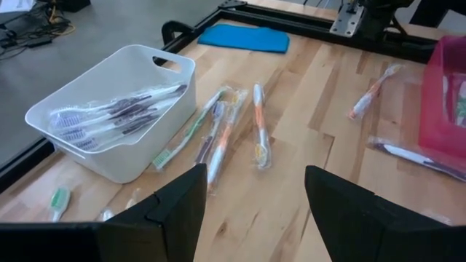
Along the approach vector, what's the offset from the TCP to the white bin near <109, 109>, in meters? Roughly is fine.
0.21 m
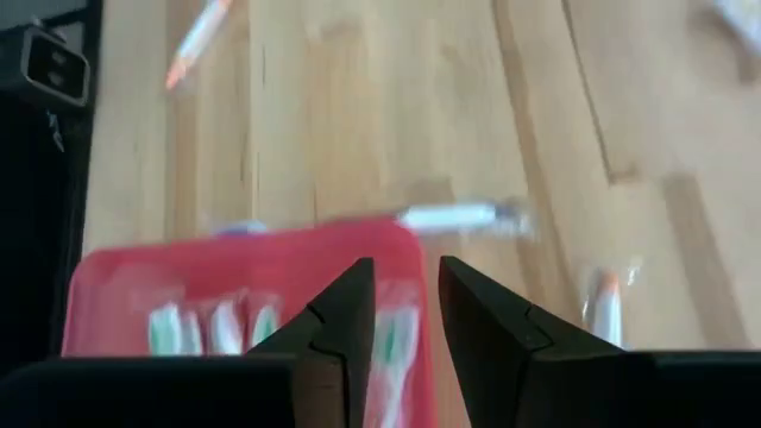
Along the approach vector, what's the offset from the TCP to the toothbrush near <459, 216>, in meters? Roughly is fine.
0.11 m
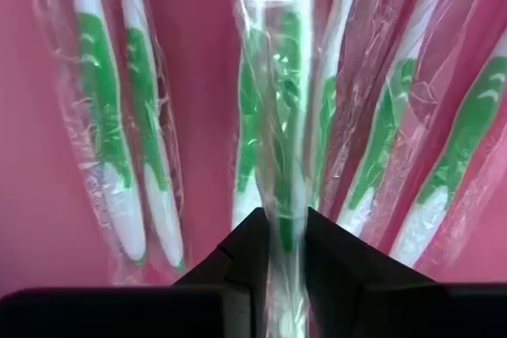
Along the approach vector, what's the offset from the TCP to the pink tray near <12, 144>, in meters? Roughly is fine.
0.02 m
